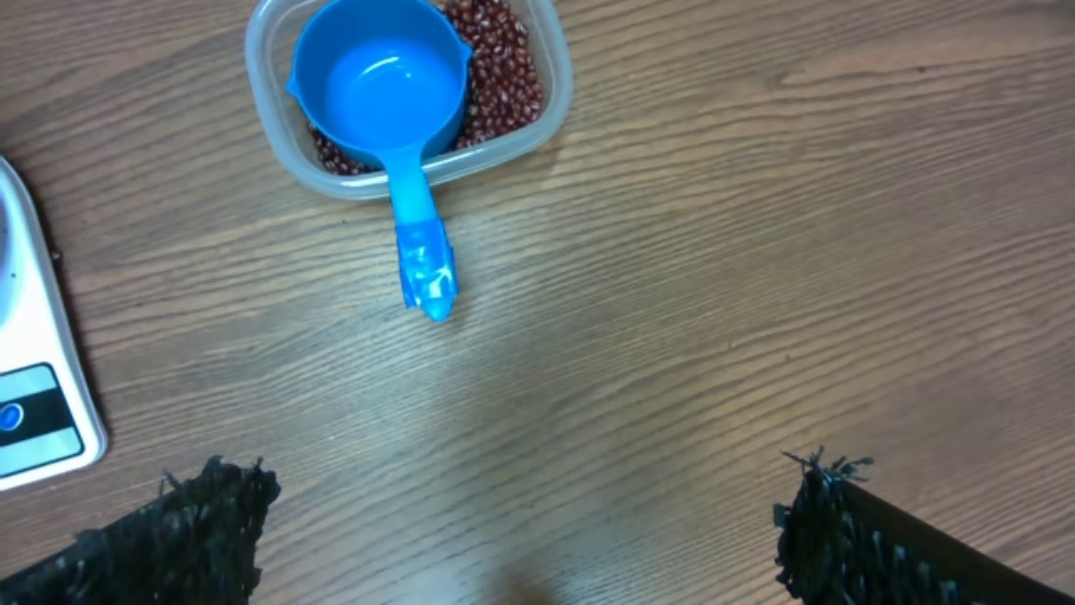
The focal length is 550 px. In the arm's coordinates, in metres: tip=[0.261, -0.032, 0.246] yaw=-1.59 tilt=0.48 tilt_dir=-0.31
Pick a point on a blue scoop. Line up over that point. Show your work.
Blue scoop: pixel (385, 76)
Going straight down, the gripper lands at: (474, 366)
Error right in the image: about -0.055 m
Error up in the image: about 0.174 m
Image right, in the arm's axes = (cos(yaw), sin(yaw)) = (cos(-1.59), sin(-1.59)) = (-0.019, -1.000)
Image up, in the arm's axes = (-sin(yaw), cos(yaw)) = (1.000, -0.019)
Move = error right * image right + error up * image up = -0.055 * (-0.019, -1.000) + 0.174 * (1.000, -0.019) = (0.175, 0.052) m
Target = tip + move = (0.261, -0.032) + (0.175, 0.052) = (0.436, 0.020) m
Distance to move = sqrt(0.175^2 + 0.052^2) = 0.183 m
Lined up before the move (within 0.02 m)? 0.183 >= 0.02, so no
